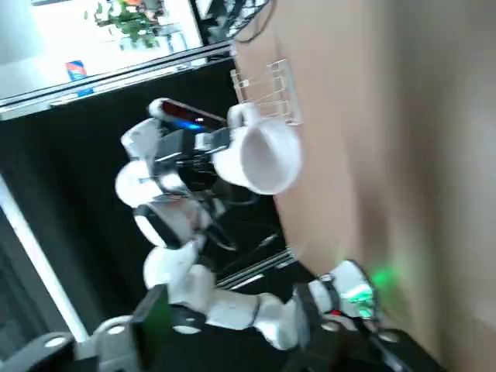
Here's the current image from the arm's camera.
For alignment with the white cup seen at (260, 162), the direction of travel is right.
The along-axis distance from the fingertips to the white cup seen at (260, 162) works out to 20.3 centimetres.
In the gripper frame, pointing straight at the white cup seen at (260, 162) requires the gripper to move up.
